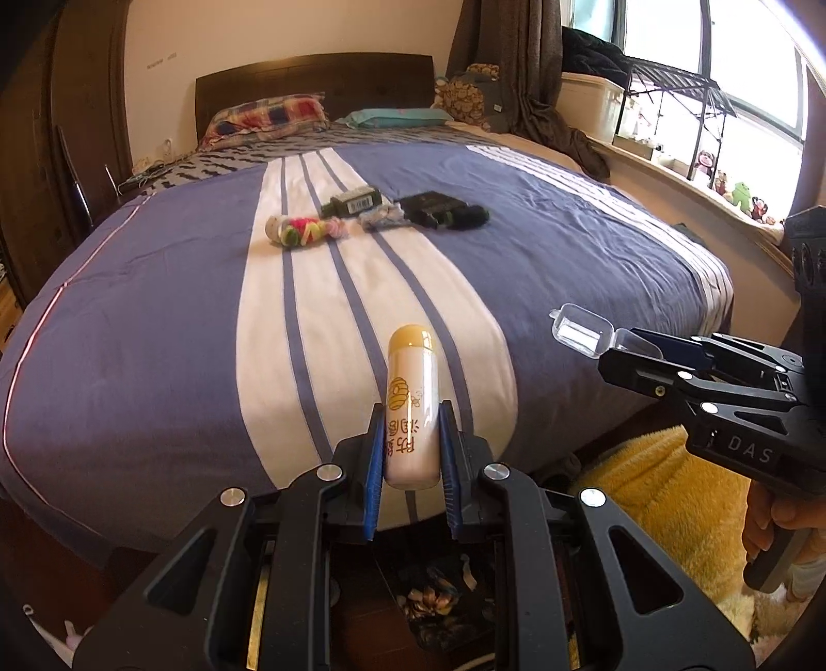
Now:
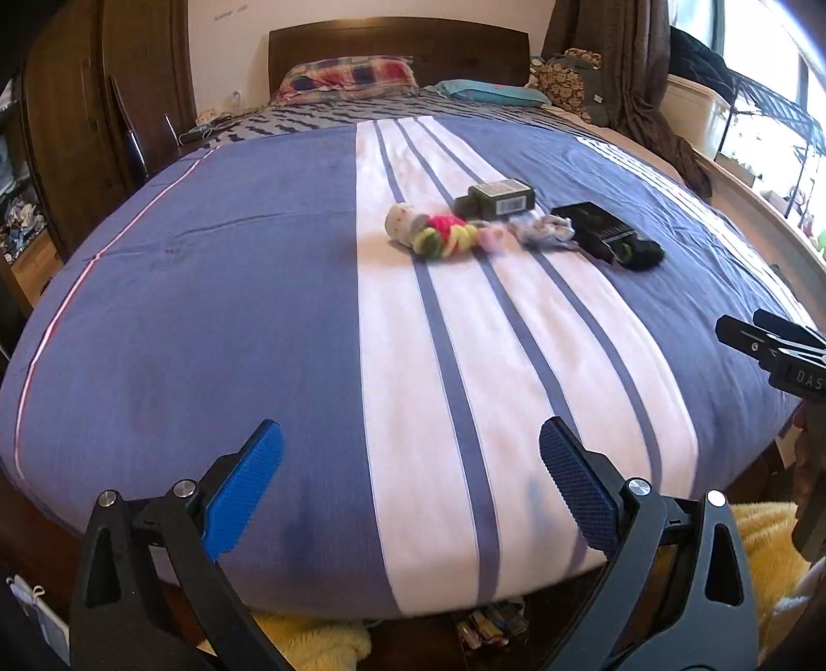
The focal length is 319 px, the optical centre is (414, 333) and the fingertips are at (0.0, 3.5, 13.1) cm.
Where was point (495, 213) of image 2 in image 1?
[349, 212]
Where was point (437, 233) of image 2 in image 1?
[295, 229]
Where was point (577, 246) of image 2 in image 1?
[410, 222]
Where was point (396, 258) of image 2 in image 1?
[272, 251]
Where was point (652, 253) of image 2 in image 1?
[475, 214]
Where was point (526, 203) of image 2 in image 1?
[373, 201]
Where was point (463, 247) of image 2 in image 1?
[315, 236]
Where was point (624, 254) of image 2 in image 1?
[447, 219]
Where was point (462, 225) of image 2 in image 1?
[315, 222]
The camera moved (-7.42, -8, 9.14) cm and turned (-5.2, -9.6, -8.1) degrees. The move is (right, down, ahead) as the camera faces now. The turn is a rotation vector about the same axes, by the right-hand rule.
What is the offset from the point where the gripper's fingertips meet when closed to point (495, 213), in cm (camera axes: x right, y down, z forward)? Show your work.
Same point in image 1: (349, 212)
Lens distortion: too large to triangulate
Depth by eye ≈ 28.6 cm
Right of the camera ≈ 7.9 cm
Down from the camera ≈ -11.6 cm
From the fingertips = (right, down, depth) − fingertips = (7.9, -11.6, 28.6) − (0.0, 3.5, 13.1) = (7.9, -15.1, 15.5) cm
Is that point where the fingertips would close? no
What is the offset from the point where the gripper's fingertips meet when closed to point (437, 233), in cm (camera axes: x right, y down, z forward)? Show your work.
Same point in image 1: (295, 229)
Lens distortion: too large to triangulate
Depth by eye ≈ 23.0 cm
Right of the camera ≈ 1.7 cm
Down from the camera ≈ -7.4 cm
From the fingertips = (right, down, depth) − fingertips = (1.7, -7.4, 23.0) − (0.0, 3.5, 13.1) = (1.7, -10.9, 9.9) cm
Is that point where the fingertips would close? no
